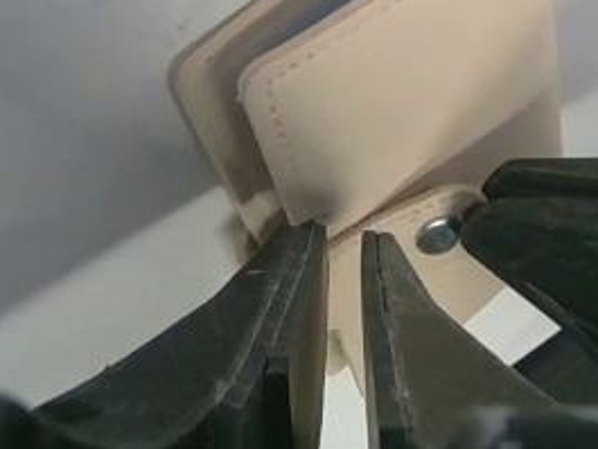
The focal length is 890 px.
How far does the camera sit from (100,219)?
0.150 meters

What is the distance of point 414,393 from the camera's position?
7.9 centimetres

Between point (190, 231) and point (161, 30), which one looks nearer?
point (161, 30)

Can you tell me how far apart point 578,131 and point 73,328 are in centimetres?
15.0

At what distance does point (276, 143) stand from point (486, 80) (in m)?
0.046

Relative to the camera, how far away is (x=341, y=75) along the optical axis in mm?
142

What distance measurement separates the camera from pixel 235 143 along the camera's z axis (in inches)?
5.98

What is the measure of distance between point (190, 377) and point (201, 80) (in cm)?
6.8

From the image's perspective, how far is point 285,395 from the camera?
0.333 ft

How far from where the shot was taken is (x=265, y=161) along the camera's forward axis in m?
0.143

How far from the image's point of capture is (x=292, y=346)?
0.109m

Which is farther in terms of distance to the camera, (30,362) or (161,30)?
(30,362)

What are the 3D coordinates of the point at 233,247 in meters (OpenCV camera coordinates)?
(-0.013, 0.004, 0.175)

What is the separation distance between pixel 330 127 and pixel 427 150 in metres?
0.026

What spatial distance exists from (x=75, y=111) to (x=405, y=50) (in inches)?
2.13

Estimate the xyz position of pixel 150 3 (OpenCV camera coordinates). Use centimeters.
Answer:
(-2.2, -3.3, 13.3)

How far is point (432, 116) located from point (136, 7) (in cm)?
5.8

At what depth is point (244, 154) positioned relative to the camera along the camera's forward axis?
154mm

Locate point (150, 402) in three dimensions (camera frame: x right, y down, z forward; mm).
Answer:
(-12, 15, 77)

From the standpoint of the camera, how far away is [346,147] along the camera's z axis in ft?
0.497
